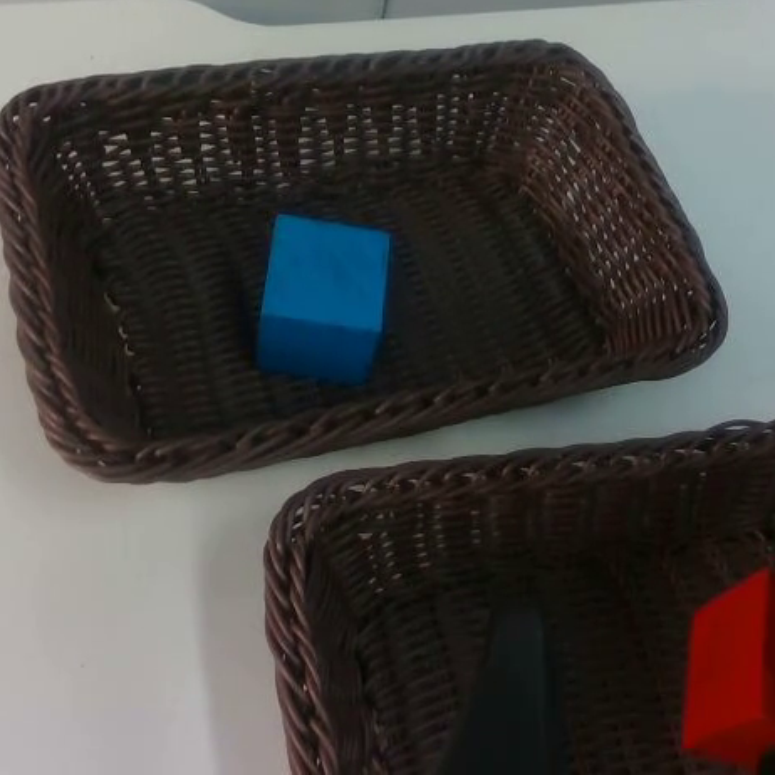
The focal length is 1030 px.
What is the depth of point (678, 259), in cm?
47.3
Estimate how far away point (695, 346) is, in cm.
44.9
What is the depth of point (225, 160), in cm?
48.6
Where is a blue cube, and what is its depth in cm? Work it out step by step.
Pixel: (322, 301)
Edge pixels: (312, 379), (336, 223)
Span in pixels = sqrt((336 - 312)^2 + (379 - 223)^2) = 158 px
True span ≈ 6.9 cm
Distance = focal length * true span / span in pixels = 1030 * 6.9 / 158 = 45.0 cm
